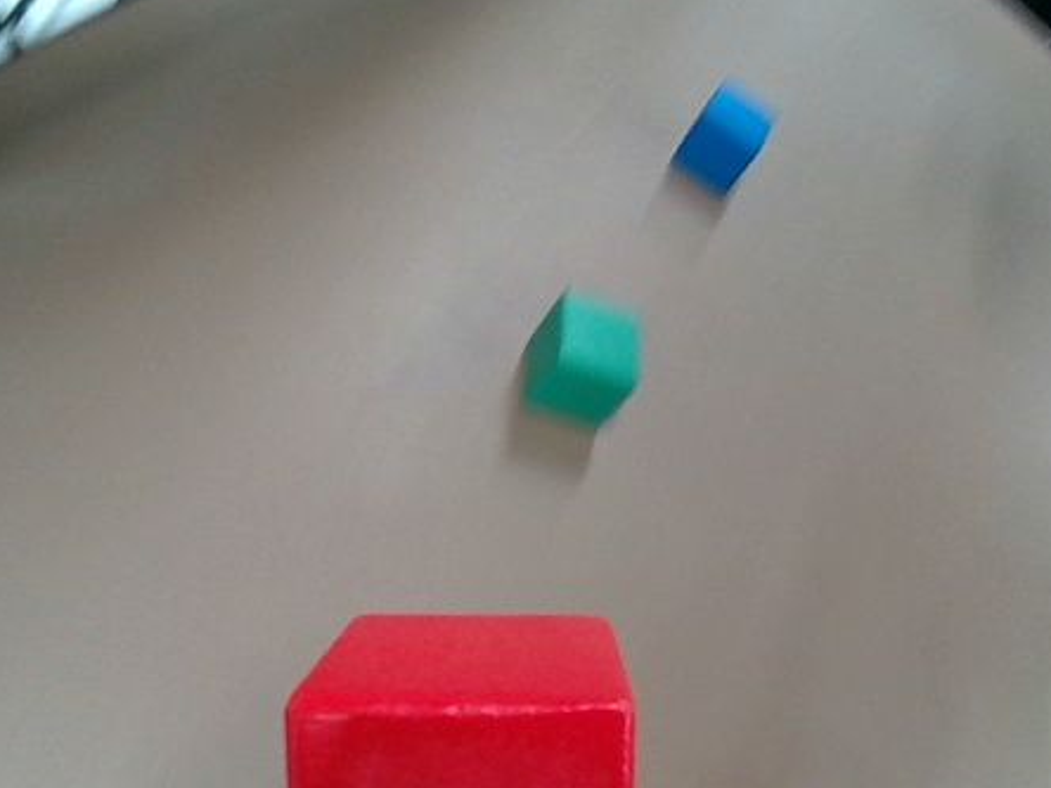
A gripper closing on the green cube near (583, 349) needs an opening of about 64 mm.
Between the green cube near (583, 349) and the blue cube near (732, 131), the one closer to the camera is the green cube.
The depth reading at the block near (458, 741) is 130 mm.
